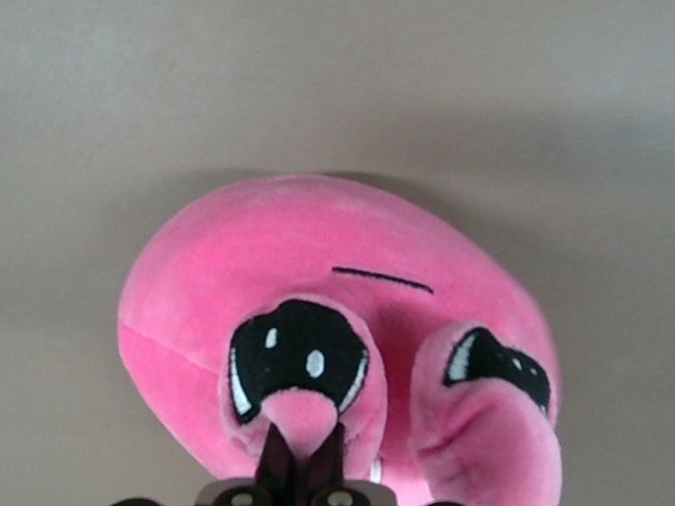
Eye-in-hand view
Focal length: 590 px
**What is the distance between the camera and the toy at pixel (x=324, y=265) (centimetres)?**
It's 19.8cm away.

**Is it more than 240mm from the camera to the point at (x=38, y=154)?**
Yes

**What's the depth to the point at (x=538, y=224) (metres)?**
Estimated at 0.310m.

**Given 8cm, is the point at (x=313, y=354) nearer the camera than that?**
No

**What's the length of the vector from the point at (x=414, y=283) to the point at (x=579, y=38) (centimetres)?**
About 17.0cm apart.

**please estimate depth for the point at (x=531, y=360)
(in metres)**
The point at (x=531, y=360) sits about 0.187m away.

